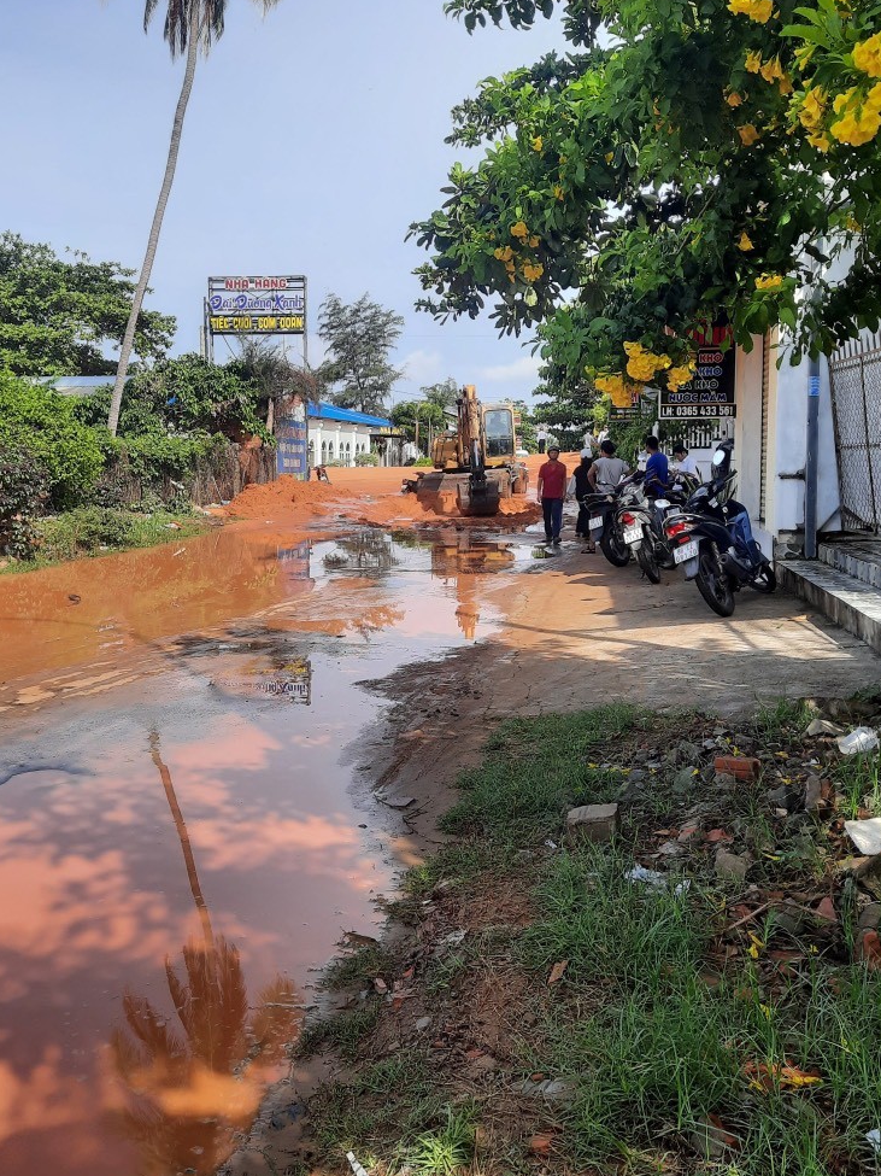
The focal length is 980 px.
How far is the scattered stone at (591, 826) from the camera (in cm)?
406.6
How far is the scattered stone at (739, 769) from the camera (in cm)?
431.2
